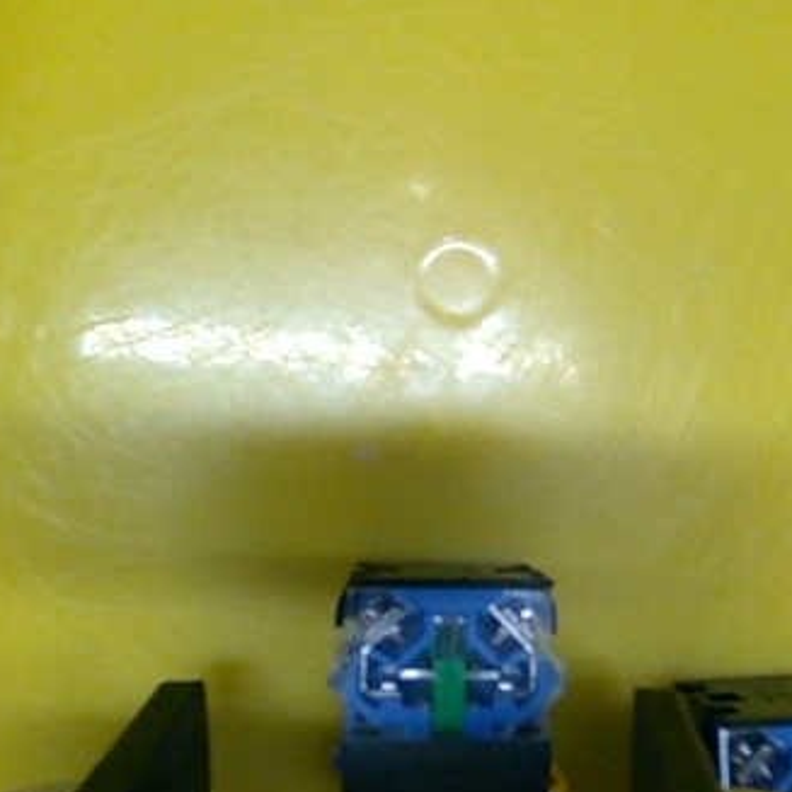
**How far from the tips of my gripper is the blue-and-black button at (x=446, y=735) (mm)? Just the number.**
19

